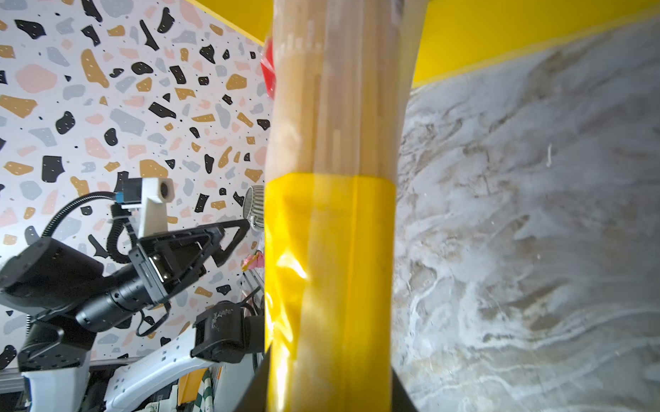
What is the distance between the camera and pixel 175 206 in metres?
0.65

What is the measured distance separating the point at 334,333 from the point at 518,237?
0.21 m

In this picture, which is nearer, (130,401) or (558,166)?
(558,166)

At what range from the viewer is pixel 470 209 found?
236 mm

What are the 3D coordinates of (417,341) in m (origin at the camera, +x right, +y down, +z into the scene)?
(0.090, 0.132, 0.253)

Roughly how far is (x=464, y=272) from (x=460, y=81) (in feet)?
0.64

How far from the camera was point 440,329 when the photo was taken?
0.777ft

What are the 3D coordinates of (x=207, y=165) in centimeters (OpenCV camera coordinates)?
(-35.0, -10.8, 67.3)

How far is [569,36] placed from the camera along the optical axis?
7.61 inches

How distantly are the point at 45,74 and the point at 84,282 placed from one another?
531 millimetres

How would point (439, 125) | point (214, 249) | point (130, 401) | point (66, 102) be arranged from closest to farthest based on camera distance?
point (214, 249)
point (439, 125)
point (130, 401)
point (66, 102)

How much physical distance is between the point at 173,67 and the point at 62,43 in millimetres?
203

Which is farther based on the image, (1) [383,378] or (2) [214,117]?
(2) [214,117]

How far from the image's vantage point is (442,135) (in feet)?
0.91

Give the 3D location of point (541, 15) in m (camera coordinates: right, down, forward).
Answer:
(0.183, -0.155, 0.209)

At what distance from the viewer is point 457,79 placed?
27.6cm

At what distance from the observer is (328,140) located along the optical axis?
0.208 feet

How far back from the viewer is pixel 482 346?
0.679 ft

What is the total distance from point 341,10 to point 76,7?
78.9 cm

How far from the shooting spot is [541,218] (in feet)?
0.63

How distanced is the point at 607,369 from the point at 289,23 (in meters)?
0.25

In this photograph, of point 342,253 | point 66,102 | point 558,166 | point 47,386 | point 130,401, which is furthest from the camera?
point 66,102

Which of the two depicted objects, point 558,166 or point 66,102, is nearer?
point 558,166
